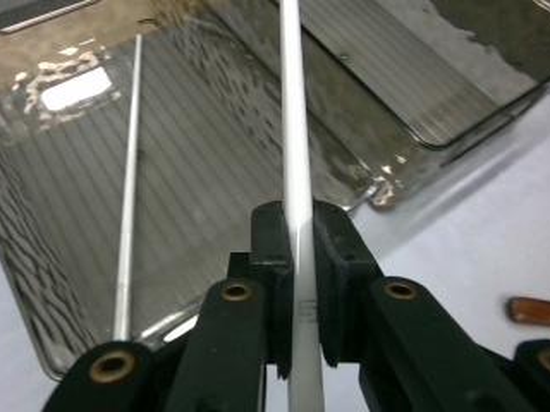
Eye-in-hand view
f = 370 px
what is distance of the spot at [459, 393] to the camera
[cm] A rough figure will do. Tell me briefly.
From the viewpoint of this photo, the spot at [459, 393] is 5 centimeters away.
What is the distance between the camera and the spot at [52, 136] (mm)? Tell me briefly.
The spot at [52, 136] appears at a camera distance of 259 millimeters.
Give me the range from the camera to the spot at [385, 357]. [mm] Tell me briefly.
From the viewpoint of this photo, the spot at [385, 357] is 64 millimeters away.
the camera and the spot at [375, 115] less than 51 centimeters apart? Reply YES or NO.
YES.
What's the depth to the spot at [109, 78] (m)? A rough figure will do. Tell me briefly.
Seen from the camera, the spot at [109, 78] lies at a depth of 0.29 meters.
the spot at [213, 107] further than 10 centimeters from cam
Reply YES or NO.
YES.
